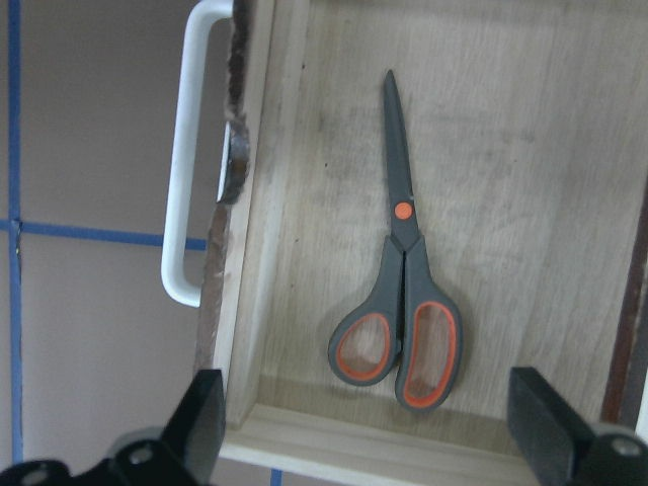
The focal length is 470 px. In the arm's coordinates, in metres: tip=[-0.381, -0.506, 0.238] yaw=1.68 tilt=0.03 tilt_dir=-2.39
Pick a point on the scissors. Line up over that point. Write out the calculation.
Scissors: at (408, 321)
Spot straight below the gripper: (352, 328)
Error right in the image ≈ 0.032 m
Error up in the image ≈ 0.006 m
Image right, in the arm's axes = (cos(yaw), sin(yaw)) = (cos(1.68), sin(1.68)) = (-0.109, 0.994)
Image up, in the arm's axes = (-sin(yaw), cos(yaw)) = (-0.994, -0.109)
Move = error right · image right + error up · image up = 0.032 · (-0.109, 0.994) + 0.006 · (-0.994, -0.109) = (-0.009, 0.031) m
Goal = tip + move = (-0.381, -0.506) + (-0.009, 0.031) = (-0.390, -0.475) m
Distance to move = √((-0.009)² + 0.031²) = 0.032 m
Lined up already (within 0.02 m)? 0.032 ≥ 0.02, so no
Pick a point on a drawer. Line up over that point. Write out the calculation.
Drawer: at (524, 93)
Spot straight below the gripper: (352, 328)
Error right in the image ≈ 0.096 m
Error up in the image ≈ 0.131 m
Image right, in the arm's axes = (cos(yaw), sin(yaw)) = (cos(1.68), sin(1.68)) = (-0.109, 0.994)
Image up, in the arm's axes = (-sin(yaw), cos(yaw)) = (-0.994, -0.109)
Move = error right · image right + error up · image up = 0.096 · (-0.109, 0.994) + 0.131 · (-0.994, -0.109) = (-0.141, 0.081) m
Goal = tip + move = (-0.381, -0.506) + (-0.141, 0.081) = (-0.522, -0.425) m
Distance to move = √((-0.141)² + 0.081²) = 0.163 m
Lined up already (within 0.02 m)? 0.163 ≥ 0.02, so no
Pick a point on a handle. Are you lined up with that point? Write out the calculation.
Handle: at (432, 334)
Spot straight below the gripper: (352, 328)
Error right in the image ≈ 0.047 m
Error up in the image ≈ -0.004 m
Image right, in the arm's axes = (cos(yaw), sin(yaw)) = (cos(1.68), sin(1.68)) = (-0.109, 0.994)
Image up, in the arm's axes = (-sin(yaw), cos(yaw)) = (-0.994, -0.109)
Move = error right · image right + error up · image up = 0.047 · (-0.109, 0.994) + (-0.004) · (-0.994, -0.109) = (-0.001, 0.047) m
Goal = tip + move = (-0.381, -0.506) + (-0.001, 0.047) = (-0.382, -0.459) m
Distance to move = √((-0.001)² + 0.047²) = 0.047 m
Lined up (within 0.02 m)? 0.047 ≥ 0.02, so no
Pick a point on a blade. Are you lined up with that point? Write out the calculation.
Blade: at (399, 177)
Spot straight below the gripper: (352, 328)
Error right in the image ≈ 0.027 m
Error up in the image ≈ 0.086 m
Image right, in the arm's axes = (cos(yaw), sin(yaw)) = (cos(1.68), sin(1.68)) = (-0.109, 0.994)
Image up, in the arm's axes = (-sin(yaw), cos(yaw)) = (-0.994, -0.109)
Move = error right · image right + error up · image up = 0.027 · (-0.109, 0.994) + 0.086 · (-0.994, -0.109) = (-0.088, 0.017) m
Goal = tip + move = (-0.381, -0.506) + (-0.088, 0.017) = (-0.469, -0.489) m
Distance to move = √((-0.088)² + 0.017²) = 0.090 m
Lined up (within 0.02 m)? 0.090 ≥ 0.02, so no
